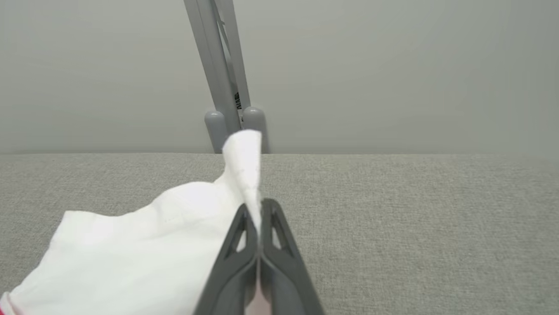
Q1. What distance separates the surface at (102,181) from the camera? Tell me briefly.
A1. I'd say 29.4 cm.

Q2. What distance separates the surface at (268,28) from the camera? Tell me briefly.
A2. I'd say 46.1 cm.

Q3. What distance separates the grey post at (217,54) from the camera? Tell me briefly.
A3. I'd say 50.2 cm.

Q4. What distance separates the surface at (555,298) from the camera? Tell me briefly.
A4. I'd say 20.5 cm.

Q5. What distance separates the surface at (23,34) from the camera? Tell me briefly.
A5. I'd say 47.4 cm.

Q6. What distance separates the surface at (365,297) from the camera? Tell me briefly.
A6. I'd say 20.6 cm.

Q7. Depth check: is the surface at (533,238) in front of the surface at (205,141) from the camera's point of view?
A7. Yes

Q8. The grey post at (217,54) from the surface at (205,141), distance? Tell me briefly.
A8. About 18.9 cm, straight-line.

